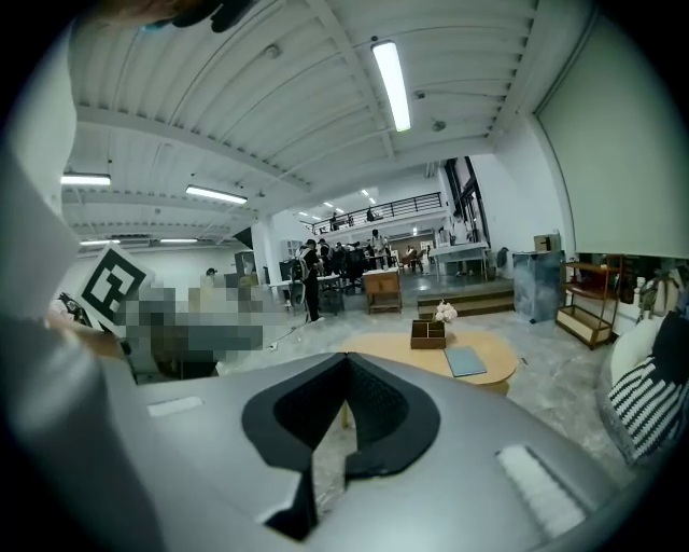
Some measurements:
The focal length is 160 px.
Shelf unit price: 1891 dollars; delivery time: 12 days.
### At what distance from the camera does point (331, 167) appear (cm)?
269 cm.

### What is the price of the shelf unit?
The shelf unit costs 1891 dollars.

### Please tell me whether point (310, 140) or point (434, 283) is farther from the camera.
Point (434, 283).

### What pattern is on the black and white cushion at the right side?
Black and white stripes

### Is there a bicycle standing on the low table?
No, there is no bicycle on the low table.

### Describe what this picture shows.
A fisheye view past a grey and black gripper shows a large white indoor space with a low wooden table, people gathered around desks in the background, and a railed upper level.

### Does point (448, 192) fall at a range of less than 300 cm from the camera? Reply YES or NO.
NO.

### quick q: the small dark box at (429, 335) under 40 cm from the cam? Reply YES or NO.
NO.

